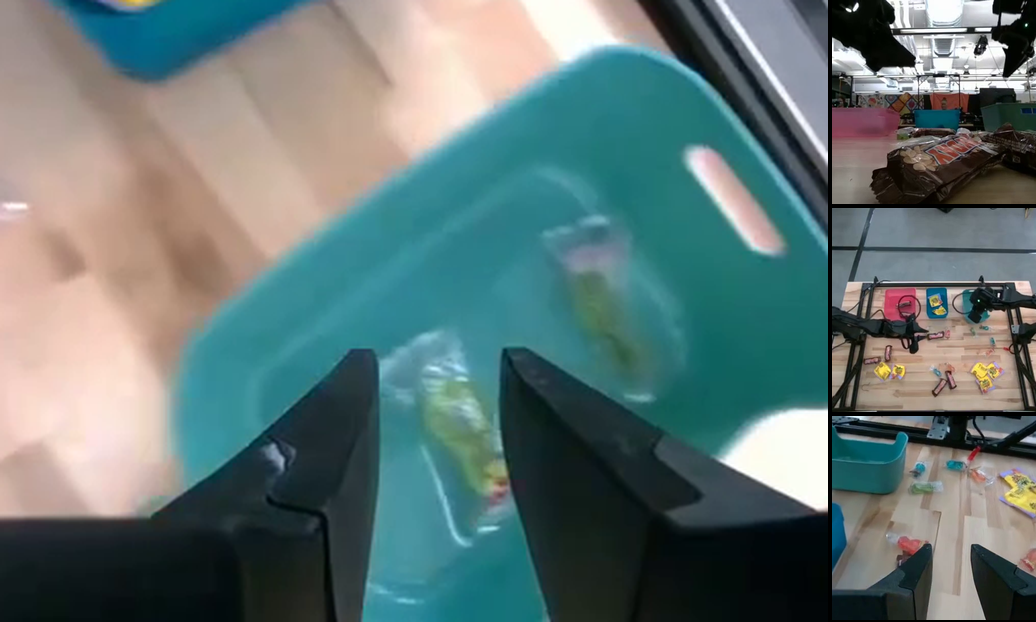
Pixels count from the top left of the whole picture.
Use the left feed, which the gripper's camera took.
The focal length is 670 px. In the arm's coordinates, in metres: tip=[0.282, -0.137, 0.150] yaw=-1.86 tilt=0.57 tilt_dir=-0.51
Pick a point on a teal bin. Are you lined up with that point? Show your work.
Teal bin: at (765, 349)
Spot straight below the gripper: (365, 397)
Offset right in the picture ≈ 0.146 m
Offset up in the picture ≈ 0.016 m
Picture right, in the arm's axes = (cos(yaw), sin(yaw)) = (cos(-1.86), sin(-1.86)) = (-0.285, -0.958)
Picture up, in the arm's axes = (-sin(yaw), cos(yaw)) = (0.958, -0.285)
Move = offset right × picture right + offset up × picture up = 0.146 × (-0.285, -0.958) + 0.016 × (0.958, -0.285) = (-0.026, -0.144) m
New position = tip + move = (0.282, -0.137) + (-0.026, -0.144) = (0.256, -0.281) m
Distance to move = √((-0.026)² + (-0.144)²) = 0.146 m
Lined up (within 0.02 m)? 0.146 ≥ 0.02, so no
